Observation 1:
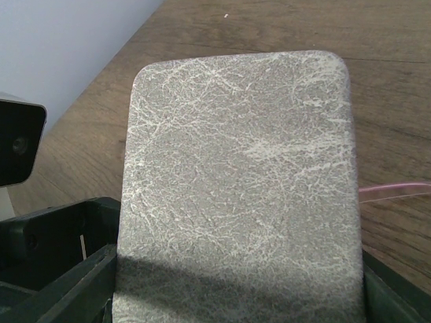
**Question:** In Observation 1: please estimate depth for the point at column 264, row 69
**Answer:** It's about 0.088 m away.

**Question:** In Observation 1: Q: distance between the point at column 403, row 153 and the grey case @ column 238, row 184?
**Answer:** It comes to 0.211 m.

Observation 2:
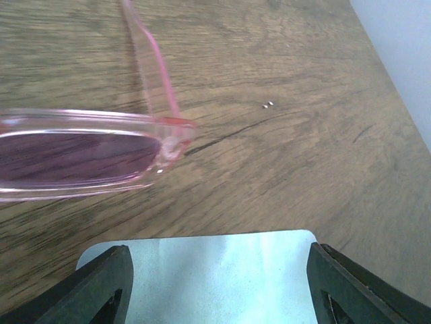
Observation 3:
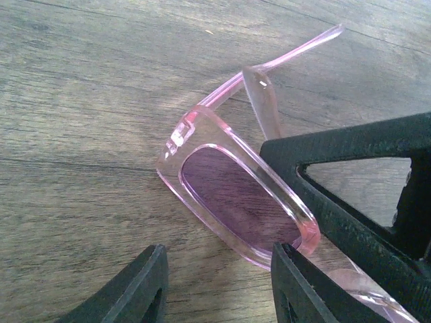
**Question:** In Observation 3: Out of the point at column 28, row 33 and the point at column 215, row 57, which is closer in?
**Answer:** It looks like the point at column 28, row 33 is nearer.

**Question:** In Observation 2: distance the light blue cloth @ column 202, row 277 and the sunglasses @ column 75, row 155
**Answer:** Close to 0.074 m.

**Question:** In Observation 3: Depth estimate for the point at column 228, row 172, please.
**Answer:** Around 0.126 m.

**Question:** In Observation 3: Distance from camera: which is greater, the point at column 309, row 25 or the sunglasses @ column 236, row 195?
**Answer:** the point at column 309, row 25

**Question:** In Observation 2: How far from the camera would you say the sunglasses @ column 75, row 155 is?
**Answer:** That's 0.102 m.

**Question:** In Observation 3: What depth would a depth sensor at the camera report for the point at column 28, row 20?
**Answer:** Around 0.112 m.

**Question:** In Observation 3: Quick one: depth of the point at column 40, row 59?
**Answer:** Somewhere near 0.108 m.

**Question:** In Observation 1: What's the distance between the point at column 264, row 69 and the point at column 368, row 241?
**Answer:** Looks like 0.182 m.

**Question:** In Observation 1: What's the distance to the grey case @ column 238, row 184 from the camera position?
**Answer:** That's 0.083 m.

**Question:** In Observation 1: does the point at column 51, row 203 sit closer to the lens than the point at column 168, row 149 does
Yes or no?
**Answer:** No

